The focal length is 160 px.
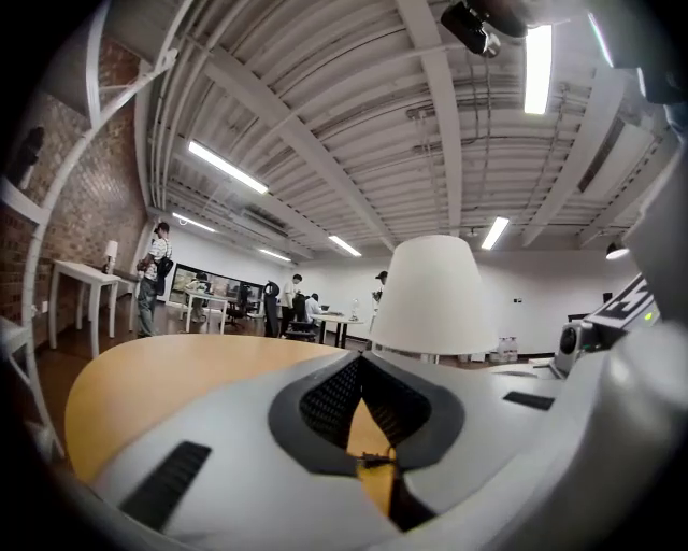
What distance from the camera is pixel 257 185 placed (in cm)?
188.3

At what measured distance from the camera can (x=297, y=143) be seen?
1.55 meters

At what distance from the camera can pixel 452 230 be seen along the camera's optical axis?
2903 mm

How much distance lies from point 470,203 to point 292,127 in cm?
302.5

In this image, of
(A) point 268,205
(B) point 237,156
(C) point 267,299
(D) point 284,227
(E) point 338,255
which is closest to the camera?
(C) point 267,299

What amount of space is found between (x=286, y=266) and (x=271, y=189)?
308.0 cm

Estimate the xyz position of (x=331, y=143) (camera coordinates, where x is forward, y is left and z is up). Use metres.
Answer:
(1.824, 0.314, 1.688)

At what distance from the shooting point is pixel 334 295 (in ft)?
16.54

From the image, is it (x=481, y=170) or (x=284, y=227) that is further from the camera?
(x=284, y=227)

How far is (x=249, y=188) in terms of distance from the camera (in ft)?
8.31

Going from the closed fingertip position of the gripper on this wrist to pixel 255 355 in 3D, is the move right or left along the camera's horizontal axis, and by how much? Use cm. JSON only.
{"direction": "left", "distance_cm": 35.5}

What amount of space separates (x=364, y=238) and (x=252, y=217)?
9.847 feet

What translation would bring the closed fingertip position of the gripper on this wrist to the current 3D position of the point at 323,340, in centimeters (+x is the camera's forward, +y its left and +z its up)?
(260.2, 57.8, -119.5)

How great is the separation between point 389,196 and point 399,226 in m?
1.10

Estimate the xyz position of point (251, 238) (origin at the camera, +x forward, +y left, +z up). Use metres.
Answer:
(4.612, 3.329, 1.026)

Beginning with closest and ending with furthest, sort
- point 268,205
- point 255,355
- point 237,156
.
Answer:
1. point 255,355
2. point 237,156
3. point 268,205

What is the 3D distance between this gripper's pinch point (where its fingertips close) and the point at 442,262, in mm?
177

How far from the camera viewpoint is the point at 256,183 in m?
1.84

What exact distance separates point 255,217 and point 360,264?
124.08 inches

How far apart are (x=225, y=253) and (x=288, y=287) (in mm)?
2718

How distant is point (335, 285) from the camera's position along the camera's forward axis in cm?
511.5

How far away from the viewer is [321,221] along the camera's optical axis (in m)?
3.88

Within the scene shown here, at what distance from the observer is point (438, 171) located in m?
2.01

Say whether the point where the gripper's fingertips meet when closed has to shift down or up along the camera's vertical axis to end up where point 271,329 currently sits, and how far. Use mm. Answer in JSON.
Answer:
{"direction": "down", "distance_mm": 558}

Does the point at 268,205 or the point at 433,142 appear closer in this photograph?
the point at 433,142

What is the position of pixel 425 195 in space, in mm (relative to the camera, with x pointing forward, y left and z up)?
(2558, -1218, 1311)

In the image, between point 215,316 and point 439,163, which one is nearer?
point 439,163
